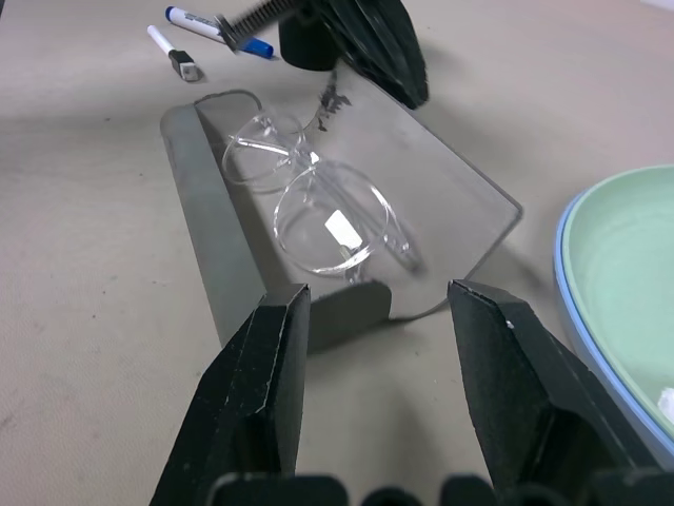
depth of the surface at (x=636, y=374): 15.1 centimeters.
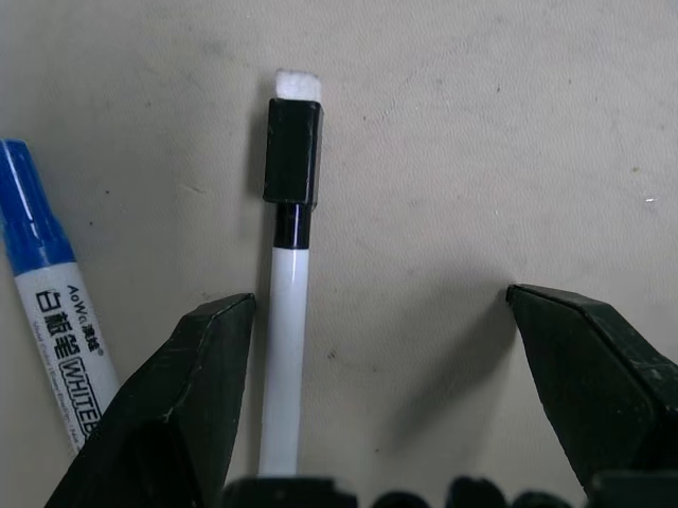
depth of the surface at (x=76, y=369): 9.9 centimeters.
